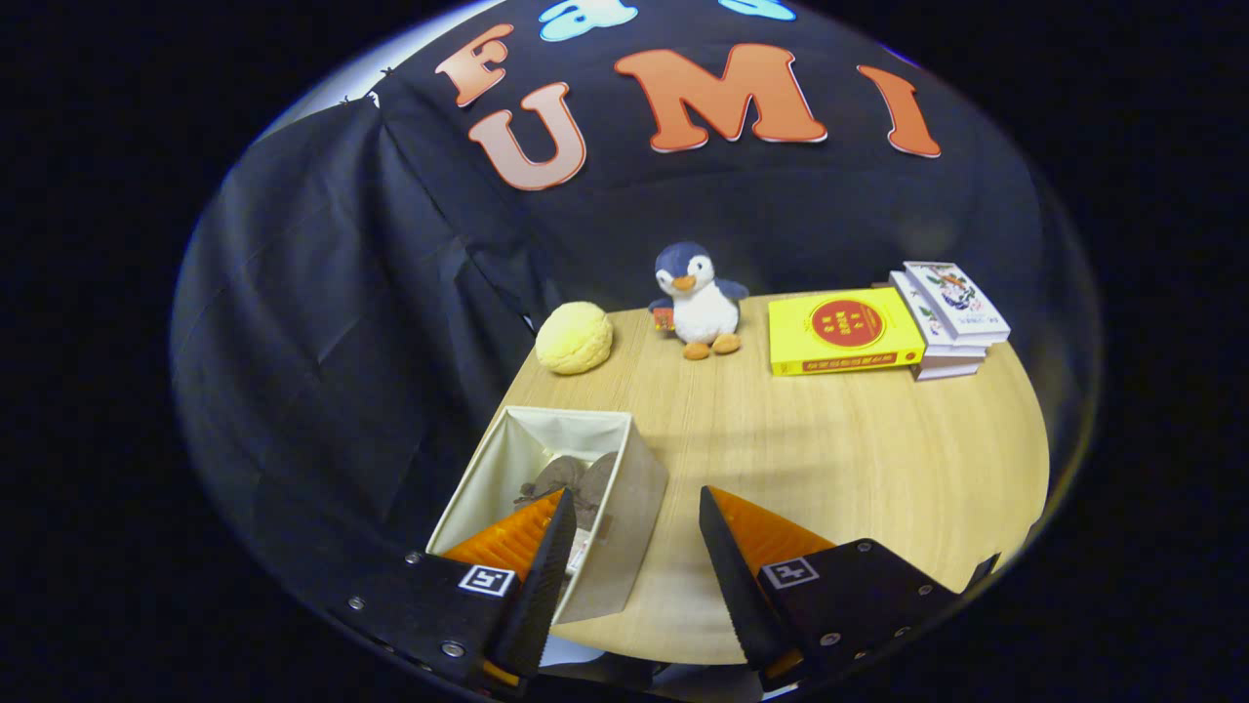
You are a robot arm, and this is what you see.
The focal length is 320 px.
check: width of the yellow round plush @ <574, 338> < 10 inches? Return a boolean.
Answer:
true
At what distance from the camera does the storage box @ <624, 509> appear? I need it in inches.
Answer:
around 11.2 inches
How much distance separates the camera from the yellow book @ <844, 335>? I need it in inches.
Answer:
around 17.1 inches
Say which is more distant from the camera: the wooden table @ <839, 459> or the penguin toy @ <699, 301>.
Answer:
the penguin toy
